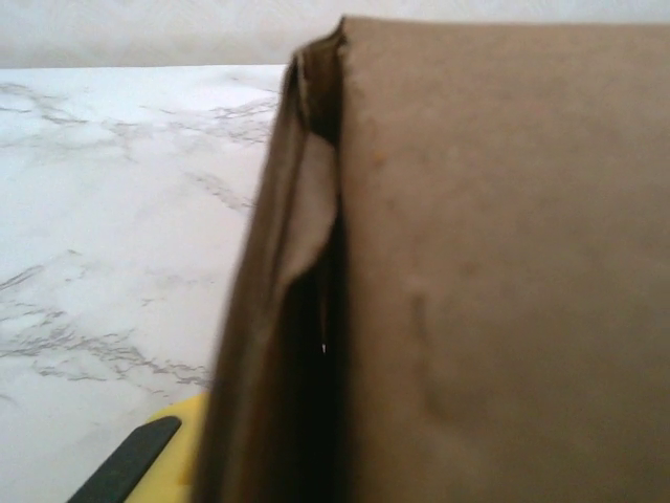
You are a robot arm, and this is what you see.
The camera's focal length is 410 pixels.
Q1. Give the horizontal offset in the image from the fingertips to the marble. I need it in millimeters. Return JSON. Use signs: + is right.
A1. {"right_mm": -124}

Q2. Say the depth of the marble. I need it in millimeters. Return JSON.
A2. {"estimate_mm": 241}

